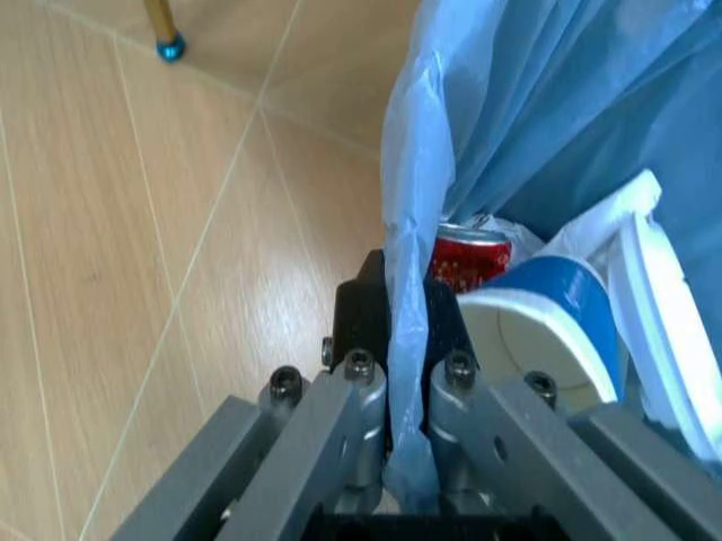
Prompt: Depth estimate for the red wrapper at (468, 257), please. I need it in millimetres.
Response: Looks like 207 millimetres.

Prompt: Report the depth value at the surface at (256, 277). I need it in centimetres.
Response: About 38.7 centimetres from the camera.

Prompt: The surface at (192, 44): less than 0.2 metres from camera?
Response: no

